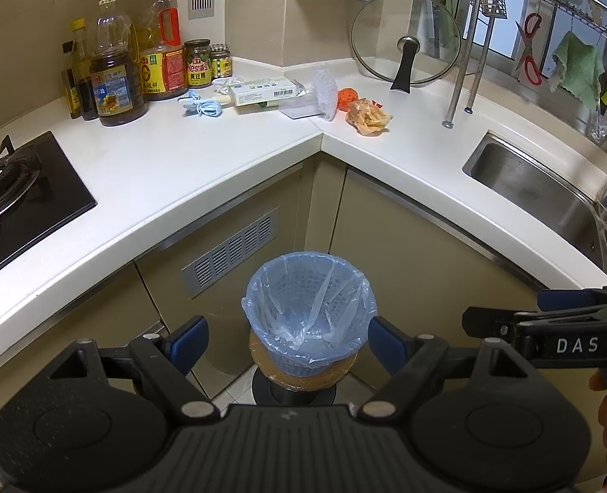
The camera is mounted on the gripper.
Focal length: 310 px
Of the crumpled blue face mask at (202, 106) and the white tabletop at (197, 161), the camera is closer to the white tabletop.
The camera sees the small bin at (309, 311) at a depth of 72.0 centimeters.
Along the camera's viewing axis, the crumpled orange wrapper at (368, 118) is 52.7 centimeters out.
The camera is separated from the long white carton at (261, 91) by 53.1 centimeters.
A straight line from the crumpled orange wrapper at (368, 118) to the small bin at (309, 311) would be 44.6 centimeters long.
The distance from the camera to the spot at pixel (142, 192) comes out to 37.5 centimeters.
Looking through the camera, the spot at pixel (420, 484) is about 3.8 centimeters away.
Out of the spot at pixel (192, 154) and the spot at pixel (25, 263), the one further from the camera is the spot at pixel (192, 154).
